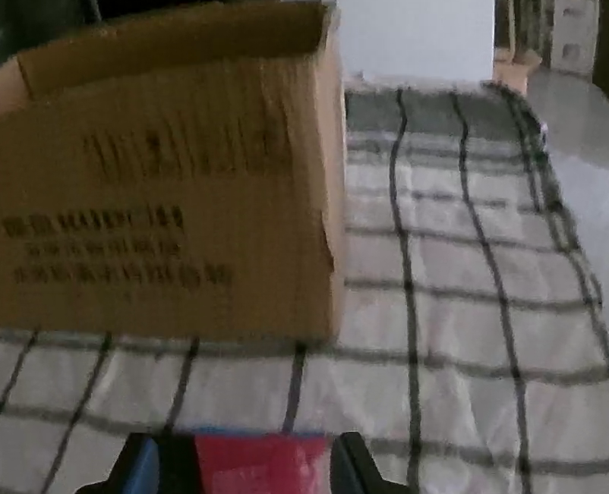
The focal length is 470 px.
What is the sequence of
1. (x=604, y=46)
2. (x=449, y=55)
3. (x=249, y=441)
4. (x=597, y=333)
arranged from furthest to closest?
(x=604, y=46), (x=449, y=55), (x=597, y=333), (x=249, y=441)

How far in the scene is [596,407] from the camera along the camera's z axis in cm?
19.3

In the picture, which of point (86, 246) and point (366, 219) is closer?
point (86, 246)

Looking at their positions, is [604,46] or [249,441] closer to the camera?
[249,441]

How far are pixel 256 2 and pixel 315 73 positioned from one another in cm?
14.7

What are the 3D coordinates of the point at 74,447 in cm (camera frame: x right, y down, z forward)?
(-11.5, 9.9, 20.0)

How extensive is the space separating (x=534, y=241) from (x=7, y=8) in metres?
1.973

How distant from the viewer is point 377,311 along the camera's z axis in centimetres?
25.9

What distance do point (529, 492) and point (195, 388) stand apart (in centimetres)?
17.0

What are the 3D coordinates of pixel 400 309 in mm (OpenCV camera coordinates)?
(54, 34, 258)

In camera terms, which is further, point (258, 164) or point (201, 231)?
point (201, 231)

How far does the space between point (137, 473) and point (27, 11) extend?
1946 mm

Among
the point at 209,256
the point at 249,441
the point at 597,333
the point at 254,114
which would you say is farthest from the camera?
the point at 597,333

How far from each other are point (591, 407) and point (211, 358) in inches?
7.95

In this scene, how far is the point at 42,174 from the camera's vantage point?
0.593ft

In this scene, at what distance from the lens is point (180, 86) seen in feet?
0.501

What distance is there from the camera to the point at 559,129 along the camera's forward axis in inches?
81.96

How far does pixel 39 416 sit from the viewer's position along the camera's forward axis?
21.5 cm

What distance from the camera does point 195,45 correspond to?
0.277 meters

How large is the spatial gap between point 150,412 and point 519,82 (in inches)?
69.61

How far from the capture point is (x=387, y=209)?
0.334 meters

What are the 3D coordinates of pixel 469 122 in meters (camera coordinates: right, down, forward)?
(0.167, -0.128, 0.443)

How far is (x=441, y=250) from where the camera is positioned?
295 millimetres
